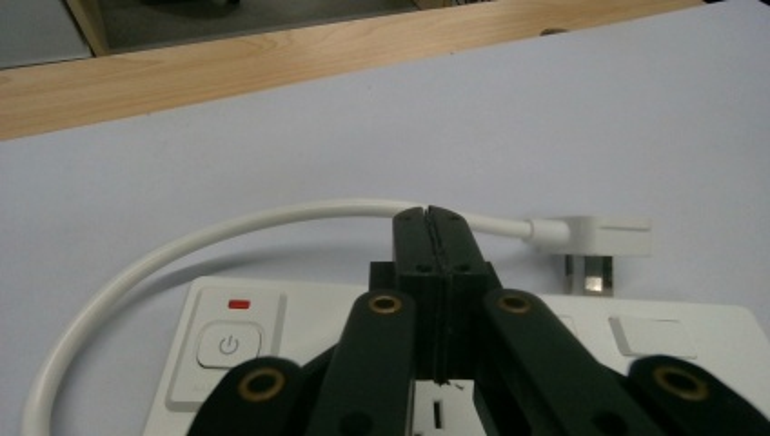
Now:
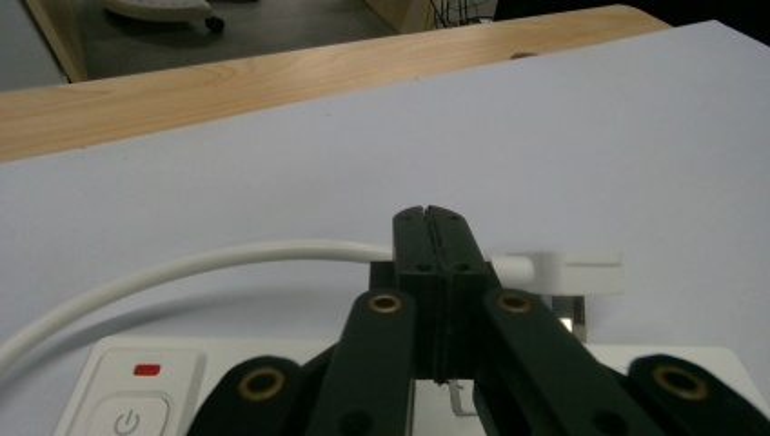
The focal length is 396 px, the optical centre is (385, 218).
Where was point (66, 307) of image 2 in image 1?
[160, 253]
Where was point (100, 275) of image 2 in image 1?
[177, 228]
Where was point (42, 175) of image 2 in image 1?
[115, 138]
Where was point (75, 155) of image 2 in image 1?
[141, 120]
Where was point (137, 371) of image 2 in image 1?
[230, 305]
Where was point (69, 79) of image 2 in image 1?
[91, 47]
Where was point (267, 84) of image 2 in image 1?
[307, 56]
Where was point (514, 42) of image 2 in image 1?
[544, 18]
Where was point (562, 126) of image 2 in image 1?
[592, 102]
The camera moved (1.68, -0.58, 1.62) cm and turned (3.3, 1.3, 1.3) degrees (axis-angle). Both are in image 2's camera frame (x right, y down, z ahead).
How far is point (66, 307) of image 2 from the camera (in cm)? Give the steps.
Same point in image 1: (160, 253)
Lens distortion: small
With the camera's turn undone = (160, 253) rotated by (-3.3, -1.3, -1.3) degrees = (147, 282)
Shift in x = 147 - 66 = 81 px
Pixels from centre = 147 - 385 = -238 px
Depth = (focal length × move right - pixels from centre × move ahead) / shift = (396 × 1.68 - (-238) × 1.62) / 81 = (665.28 - (-385.56)) / 81 = 1050.84 / 81 = 13.0 cm
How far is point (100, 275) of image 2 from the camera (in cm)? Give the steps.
Same point in image 1: (177, 228)
Lens distortion: small
With the camera's turn undone = (177, 228) rotated by (-3.3, -1.3, -1.3) degrees = (165, 256)
Shift in x = 165 - 100 = 65 px
Pixels from centre = 165 - 385 = -220 px
Depth = (focal length × move right - pixels from centre × move ahead) / shift = (396 × 1.68 - (-220) × 1.62) / 65 = (665.28 - (-356.4)) / 65 = 1021.68 / 65 = 15.7 cm
